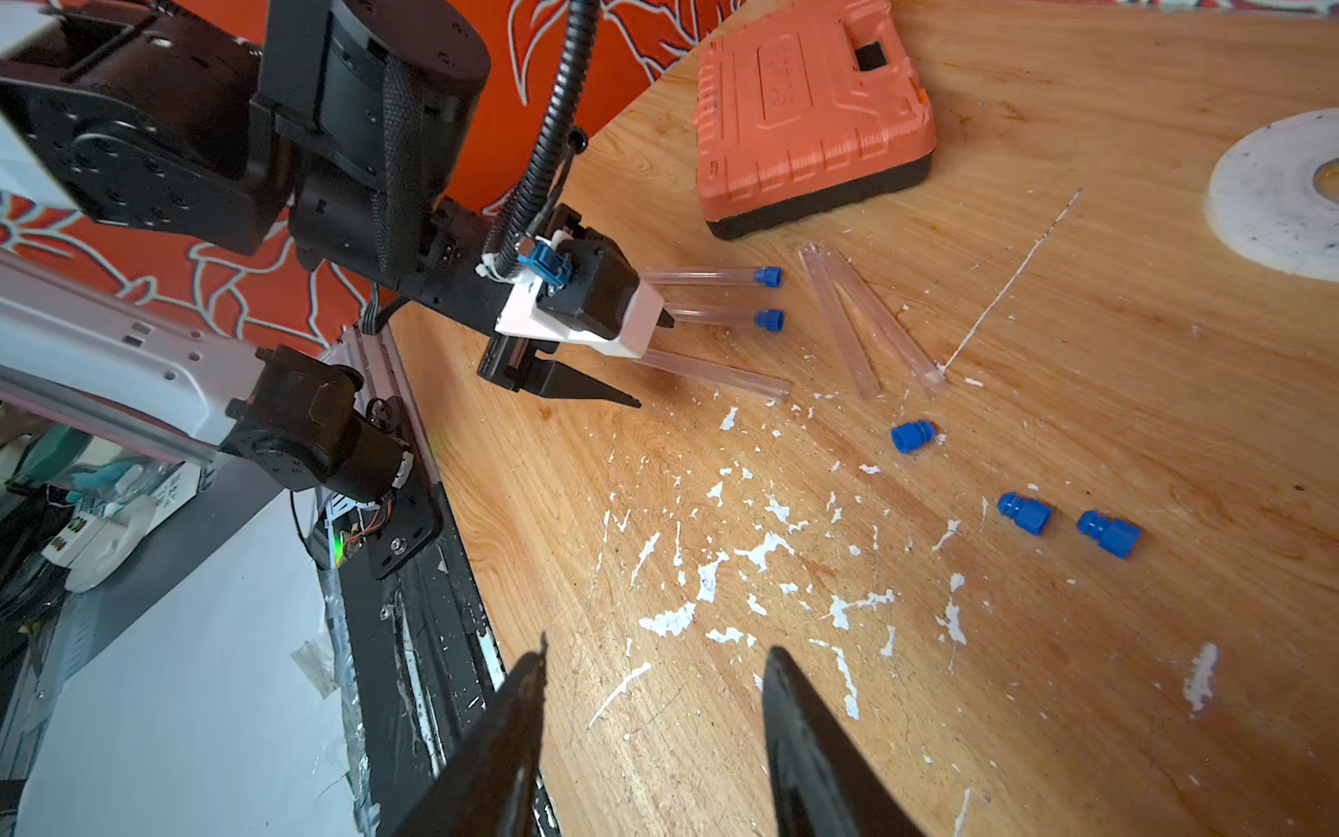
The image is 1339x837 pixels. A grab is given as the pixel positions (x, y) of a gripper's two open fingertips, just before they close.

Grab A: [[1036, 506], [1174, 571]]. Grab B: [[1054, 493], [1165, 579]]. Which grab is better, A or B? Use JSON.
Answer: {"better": "B", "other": "blocked"}

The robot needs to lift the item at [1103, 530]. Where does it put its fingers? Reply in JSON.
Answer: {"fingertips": [[1053, 575], [1156, 494]]}

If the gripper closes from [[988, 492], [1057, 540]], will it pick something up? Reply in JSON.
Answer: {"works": true}

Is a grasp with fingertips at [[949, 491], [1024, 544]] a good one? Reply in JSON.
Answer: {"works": false, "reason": "slips"}

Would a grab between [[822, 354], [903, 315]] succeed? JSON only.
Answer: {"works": true}

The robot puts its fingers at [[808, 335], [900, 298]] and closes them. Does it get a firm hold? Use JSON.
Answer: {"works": true}

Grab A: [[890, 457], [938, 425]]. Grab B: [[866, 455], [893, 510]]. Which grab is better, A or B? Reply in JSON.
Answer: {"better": "A", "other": "misses"}

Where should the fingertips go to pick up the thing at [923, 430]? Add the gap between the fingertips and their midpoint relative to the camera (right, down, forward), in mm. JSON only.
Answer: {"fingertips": [[900, 416], [928, 467]], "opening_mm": 36, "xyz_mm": [161, 19, 292]}

